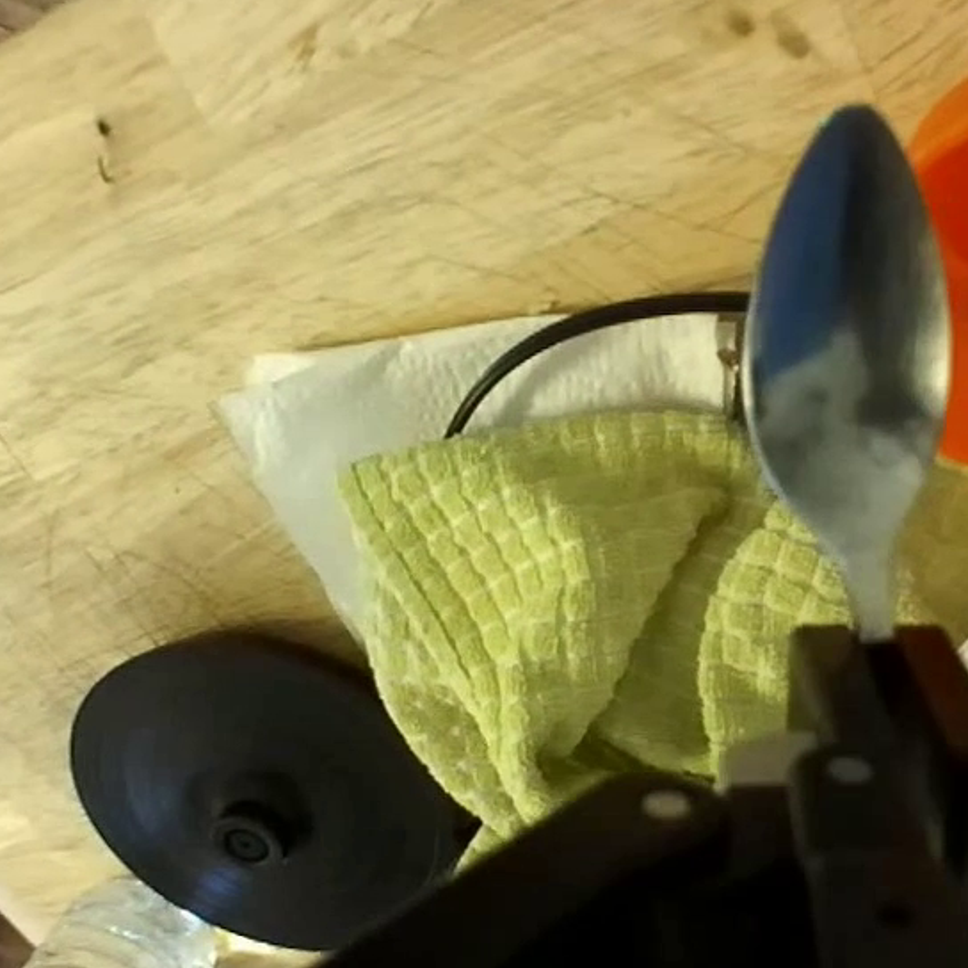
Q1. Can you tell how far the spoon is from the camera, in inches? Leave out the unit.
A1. 5.9

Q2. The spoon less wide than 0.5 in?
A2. No.

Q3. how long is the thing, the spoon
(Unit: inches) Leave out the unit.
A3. 2.1

